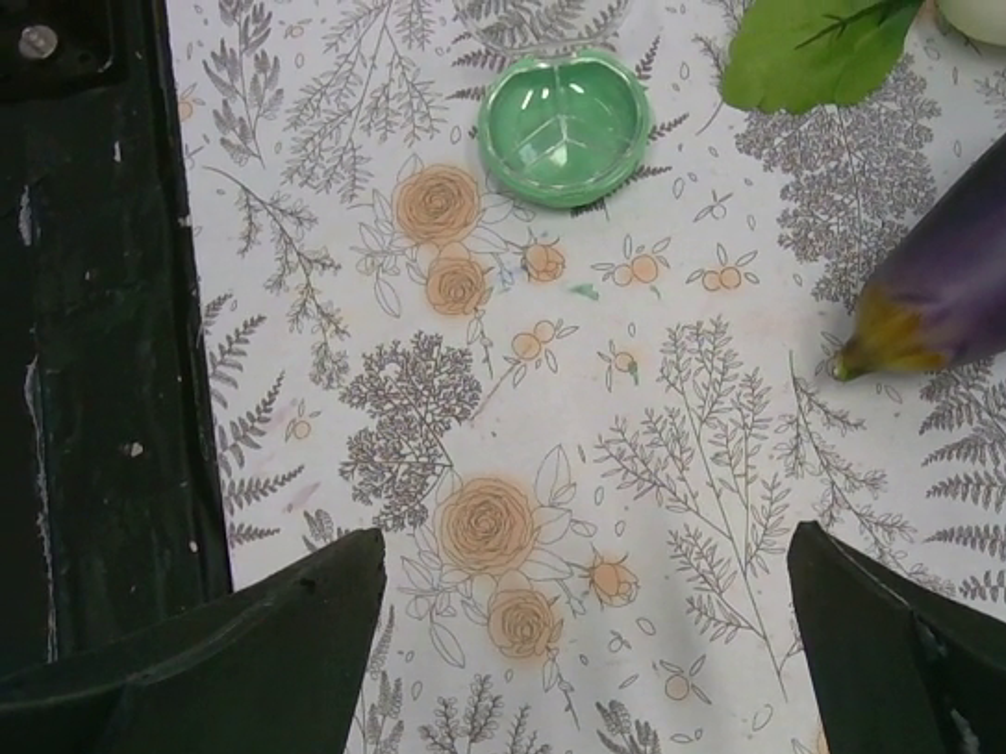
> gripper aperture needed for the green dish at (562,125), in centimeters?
Approximately 7.3 cm
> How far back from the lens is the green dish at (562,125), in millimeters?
Approximately 322 mm
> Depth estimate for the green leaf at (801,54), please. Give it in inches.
Approximately 12.6 in
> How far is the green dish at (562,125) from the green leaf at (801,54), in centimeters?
Approximately 11.0 cm
